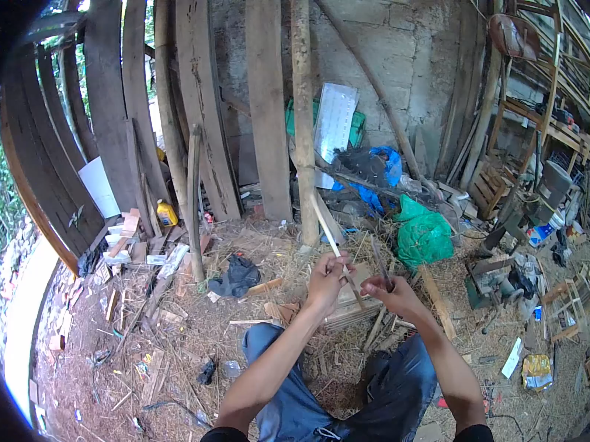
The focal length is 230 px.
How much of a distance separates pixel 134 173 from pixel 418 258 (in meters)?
1.688

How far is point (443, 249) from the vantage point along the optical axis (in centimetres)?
93.1

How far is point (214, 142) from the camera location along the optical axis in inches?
44.11

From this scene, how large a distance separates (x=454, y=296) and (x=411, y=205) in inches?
19.95

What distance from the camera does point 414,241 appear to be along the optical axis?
3.177 ft

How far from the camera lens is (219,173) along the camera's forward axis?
4.009 ft

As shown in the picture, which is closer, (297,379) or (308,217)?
(297,379)

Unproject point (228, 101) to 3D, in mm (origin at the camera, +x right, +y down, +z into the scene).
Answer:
(-385, -668, 1119)

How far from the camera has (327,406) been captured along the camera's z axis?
0.636m

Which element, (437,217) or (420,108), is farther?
(420,108)

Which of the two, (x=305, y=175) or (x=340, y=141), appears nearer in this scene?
(x=305, y=175)

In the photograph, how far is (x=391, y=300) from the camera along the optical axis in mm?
365

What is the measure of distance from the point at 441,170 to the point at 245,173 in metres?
1.470

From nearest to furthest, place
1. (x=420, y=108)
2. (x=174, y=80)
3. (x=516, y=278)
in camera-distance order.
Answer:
1. (x=516, y=278)
2. (x=174, y=80)
3. (x=420, y=108)

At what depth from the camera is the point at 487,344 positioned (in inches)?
25.75

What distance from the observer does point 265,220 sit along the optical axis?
1364mm

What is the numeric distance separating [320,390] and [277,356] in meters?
0.571

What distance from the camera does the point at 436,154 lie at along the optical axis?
1.415 m

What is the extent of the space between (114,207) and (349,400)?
183.5 cm

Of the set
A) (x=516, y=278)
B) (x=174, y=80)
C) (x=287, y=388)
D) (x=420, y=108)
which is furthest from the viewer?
(x=420, y=108)

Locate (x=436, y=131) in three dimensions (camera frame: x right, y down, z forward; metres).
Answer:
(1.009, -0.672, 1.330)

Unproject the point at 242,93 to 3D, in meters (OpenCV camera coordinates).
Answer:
(-0.358, -0.835, 1.295)

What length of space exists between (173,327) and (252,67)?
1290 mm
